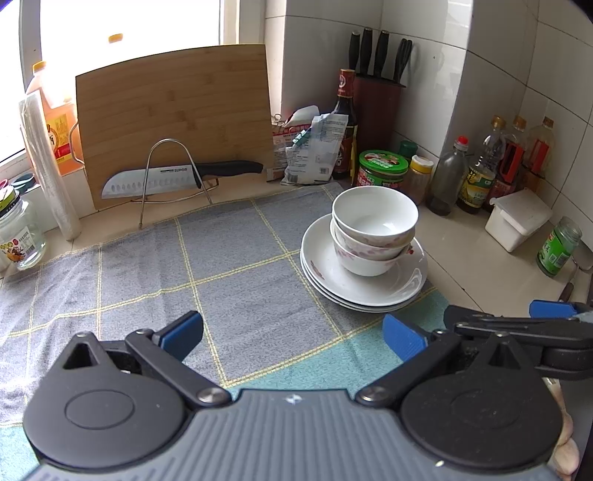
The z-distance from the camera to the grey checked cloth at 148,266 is 15.2 inches.
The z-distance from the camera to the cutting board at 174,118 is 16.0 inches.
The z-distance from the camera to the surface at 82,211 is 18.1 inches.
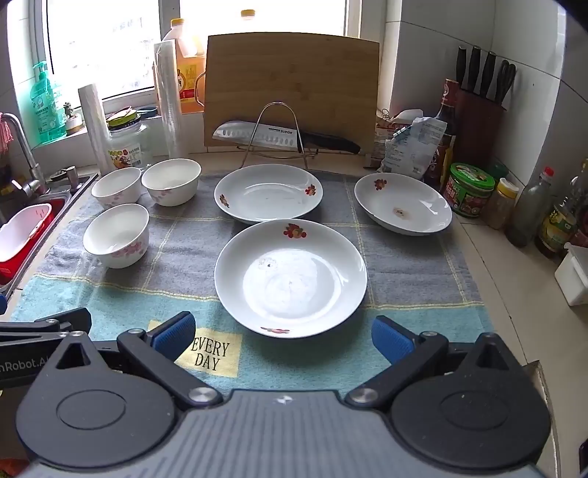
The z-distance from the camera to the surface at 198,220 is 17.3 inches.
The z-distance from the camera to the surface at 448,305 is 12.7 inches.
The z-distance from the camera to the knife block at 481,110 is 16.3 inches.
